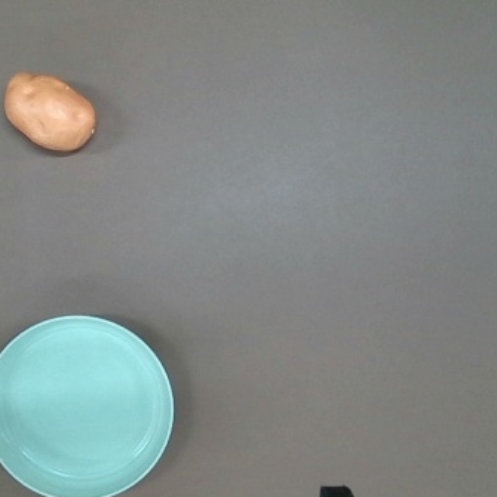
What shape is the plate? Round, like a circle
How long is the potato at (x=49, y=112) at its longest point? Reply in plain English. I'd put the potato at (x=49, y=112) at 9.1 cm.
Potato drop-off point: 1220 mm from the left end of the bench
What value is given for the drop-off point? The drop-off point is given as 1220 mm from the left end of the bench.
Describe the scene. A light brown potato sits at the upper left of a plain grey surface, and a turquoise plate lies at the lower left, partly cut off by the edge. A small black object pokes in at the bottom edge, and the rest of the surface is empty.
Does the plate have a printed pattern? No, the plate is a plain, solid colour with no printed pattern.
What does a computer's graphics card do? It processes and produces the images shown on the screen.
distance from camera to the potato at (x=49, y=112)? Reply in plain English. It's roughly 54.5 cm from the lens.
With the gripper opened to 20 cm, will the potato at (x=49, y=112) fit between the fingers? (Y/N) Y
